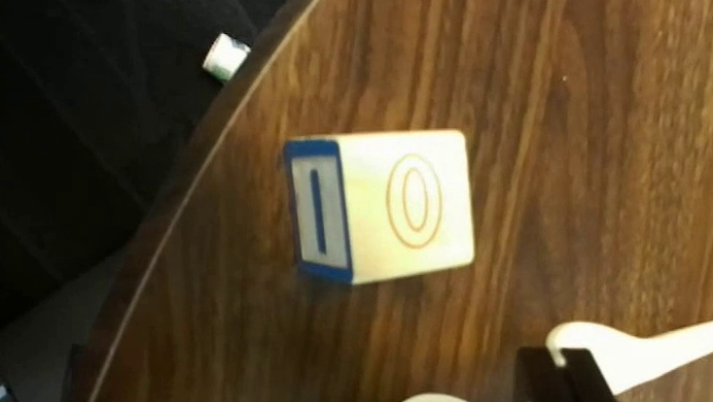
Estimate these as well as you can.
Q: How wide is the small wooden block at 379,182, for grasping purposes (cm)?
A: 4.1
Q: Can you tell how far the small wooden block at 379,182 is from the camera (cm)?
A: 15.7
